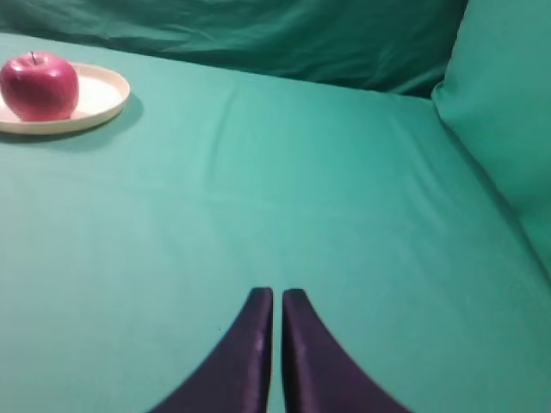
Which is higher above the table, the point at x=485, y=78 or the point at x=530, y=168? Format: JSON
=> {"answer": "point at x=485, y=78"}
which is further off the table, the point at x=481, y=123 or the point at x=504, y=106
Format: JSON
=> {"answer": "point at x=504, y=106"}
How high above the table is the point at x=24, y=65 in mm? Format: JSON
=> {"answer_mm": 71}
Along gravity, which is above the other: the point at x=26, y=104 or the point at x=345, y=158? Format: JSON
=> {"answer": "point at x=26, y=104"}
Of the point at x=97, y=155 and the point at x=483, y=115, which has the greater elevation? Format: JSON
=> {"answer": "point at x=483, y=115"}
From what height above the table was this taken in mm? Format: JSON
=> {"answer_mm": 255}
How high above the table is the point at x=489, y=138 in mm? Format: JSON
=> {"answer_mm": 43}
